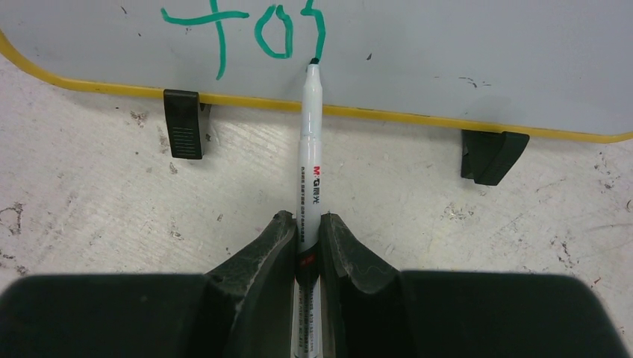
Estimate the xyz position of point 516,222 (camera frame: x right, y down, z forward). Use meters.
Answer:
(0.119, 0.026, 0.188)

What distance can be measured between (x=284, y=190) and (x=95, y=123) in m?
0.097

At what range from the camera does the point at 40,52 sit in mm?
119

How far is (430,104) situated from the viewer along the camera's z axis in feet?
0.496

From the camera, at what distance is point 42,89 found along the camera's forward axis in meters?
0.152

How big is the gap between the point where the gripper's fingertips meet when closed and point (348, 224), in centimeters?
3.3

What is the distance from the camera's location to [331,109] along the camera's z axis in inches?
5.96

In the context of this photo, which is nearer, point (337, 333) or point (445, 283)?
point (445, 283)

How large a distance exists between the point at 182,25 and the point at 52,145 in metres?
0.096

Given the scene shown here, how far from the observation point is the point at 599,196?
7.77 inches

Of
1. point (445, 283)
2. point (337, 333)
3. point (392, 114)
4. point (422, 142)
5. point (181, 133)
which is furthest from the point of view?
point (422, 142)

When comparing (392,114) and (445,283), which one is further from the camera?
(392,114)

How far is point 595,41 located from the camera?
0.407 ft

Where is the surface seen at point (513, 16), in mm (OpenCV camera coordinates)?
(71, -58, 114)

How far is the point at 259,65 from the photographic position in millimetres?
129

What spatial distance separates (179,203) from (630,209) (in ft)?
0.881

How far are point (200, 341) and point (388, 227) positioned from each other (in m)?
0.153

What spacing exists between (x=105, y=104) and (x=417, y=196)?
167 mm

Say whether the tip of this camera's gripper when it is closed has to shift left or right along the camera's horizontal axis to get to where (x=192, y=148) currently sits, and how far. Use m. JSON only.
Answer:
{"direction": "left", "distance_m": 0.050}

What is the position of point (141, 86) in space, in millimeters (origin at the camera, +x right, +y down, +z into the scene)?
(-72, -38, 134)

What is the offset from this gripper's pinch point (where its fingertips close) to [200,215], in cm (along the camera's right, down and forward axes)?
(-5.4, 0.0, 1.2)

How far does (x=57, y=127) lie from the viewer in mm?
153

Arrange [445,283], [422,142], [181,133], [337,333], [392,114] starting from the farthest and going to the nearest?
[422,142] > [392,114] > [181,133] > [337,333] > [445,283]

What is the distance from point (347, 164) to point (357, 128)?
0.066 ft

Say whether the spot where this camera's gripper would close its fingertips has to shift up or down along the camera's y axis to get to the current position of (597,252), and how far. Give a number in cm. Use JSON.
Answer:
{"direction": "down", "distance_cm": 2.7}

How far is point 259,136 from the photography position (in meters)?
0.167

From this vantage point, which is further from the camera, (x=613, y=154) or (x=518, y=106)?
(x=613, y=154)
